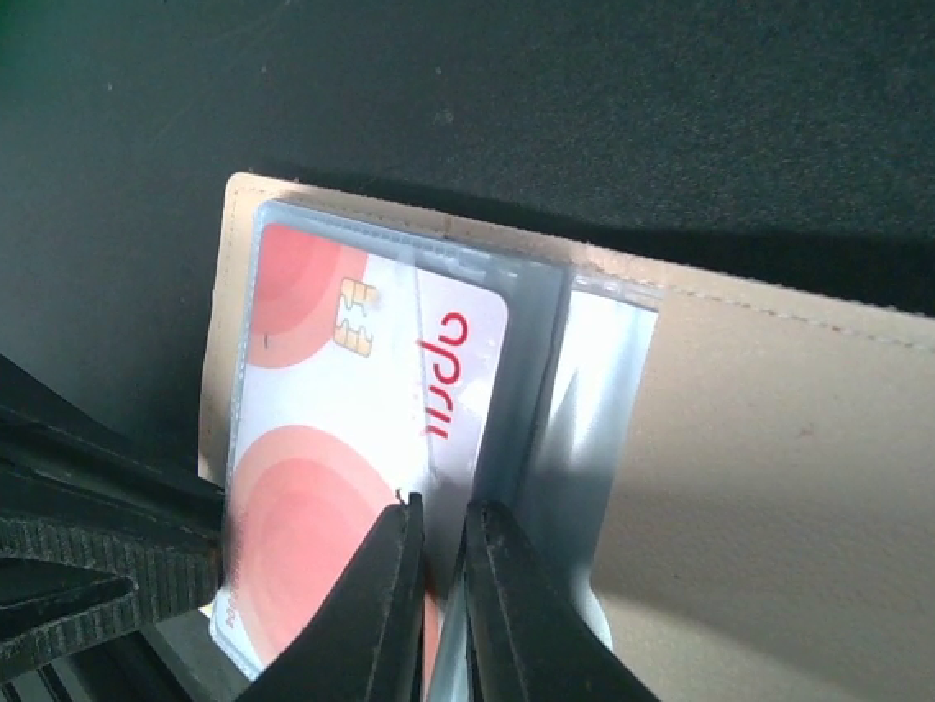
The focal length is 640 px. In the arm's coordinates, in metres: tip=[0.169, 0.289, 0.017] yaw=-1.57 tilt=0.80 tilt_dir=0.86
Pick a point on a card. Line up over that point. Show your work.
Card: pixel (374, 351)
Going straight down, the gripper lands at: (446, 537)
Error right in the picture ≈ -0.010 m
Error up in the picture ≈ 0.027 m
Picture right, in the arm's axes = (cos(yaw), sin(yaw)) = (cos(-1.57), sin(-1.57)) = (0.001, -1.000)
Picture up, in the arm's axes = (-sin(yaw), cos(yaw)) = (1.000, 0.001)
Move = error right × picture right + error up × picture up = -0.010 × (0.001, -1.000) + 0.027 × (1.000, 0.001) = (0.027, 0.010) m
Target = tip + move = (0.169, 0.289) + (0.027, 0.010) = (0.196, 0.299) m
Length of the move = √(0.027² + 0.010²) = 0.029 m
Lined up before the move (within 0.02 m)? 0.029 ≥ 0.02, so no
